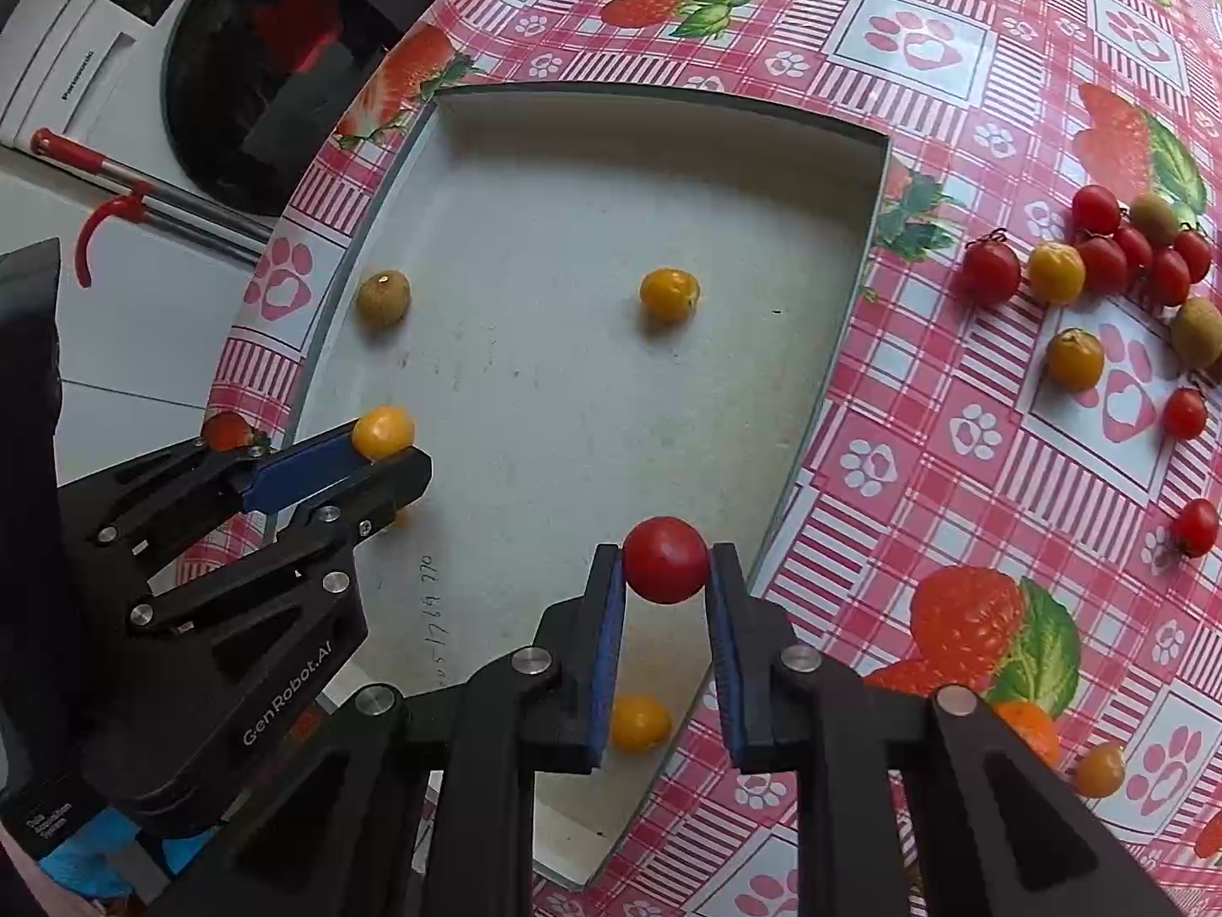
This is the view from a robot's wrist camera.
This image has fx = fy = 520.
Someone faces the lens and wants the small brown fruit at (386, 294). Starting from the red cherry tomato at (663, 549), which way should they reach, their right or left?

right

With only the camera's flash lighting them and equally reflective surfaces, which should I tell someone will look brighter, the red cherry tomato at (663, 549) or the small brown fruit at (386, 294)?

the red cherry tomato

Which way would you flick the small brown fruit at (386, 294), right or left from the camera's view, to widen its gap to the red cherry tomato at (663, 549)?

left

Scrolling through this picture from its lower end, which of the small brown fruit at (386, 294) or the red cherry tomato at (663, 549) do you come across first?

the red cherry tomato

